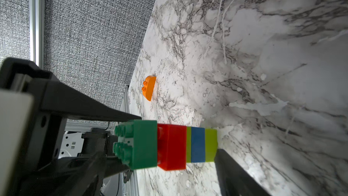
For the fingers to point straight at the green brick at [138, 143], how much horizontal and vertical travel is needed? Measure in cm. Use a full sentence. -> Aligning the claw with the green brick at [138, 143] in the gripper's own frame takes 1.7 centimeters left and 0.5 centimeters up.
